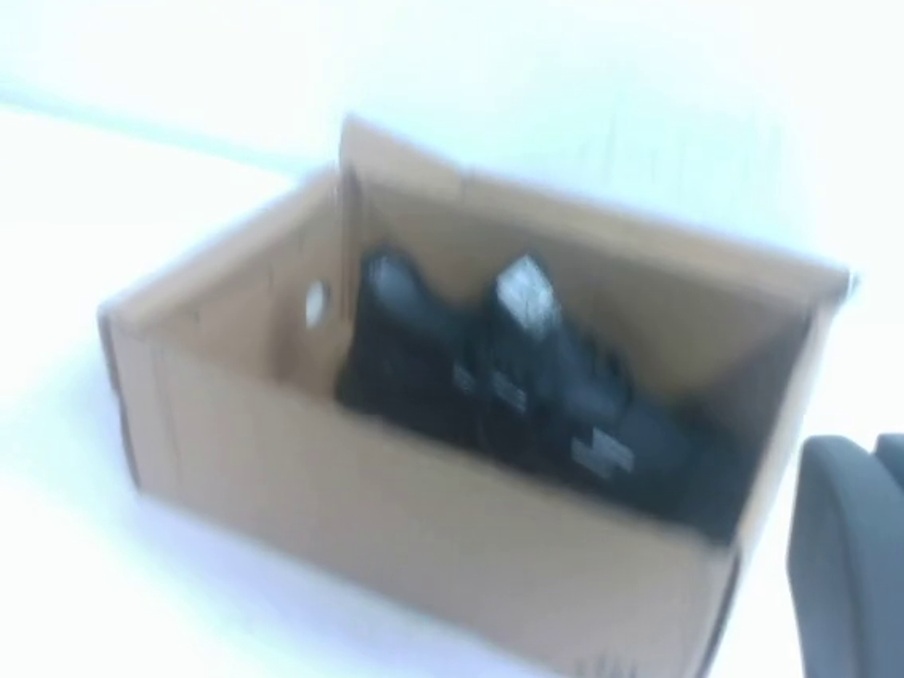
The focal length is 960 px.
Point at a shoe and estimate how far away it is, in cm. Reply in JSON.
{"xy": [501, 377], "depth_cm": 48.6}
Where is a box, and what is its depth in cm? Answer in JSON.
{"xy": [600, 592], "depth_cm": 38.8}
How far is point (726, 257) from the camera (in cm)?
55.1
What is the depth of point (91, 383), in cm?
60.1
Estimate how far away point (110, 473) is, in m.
0.539
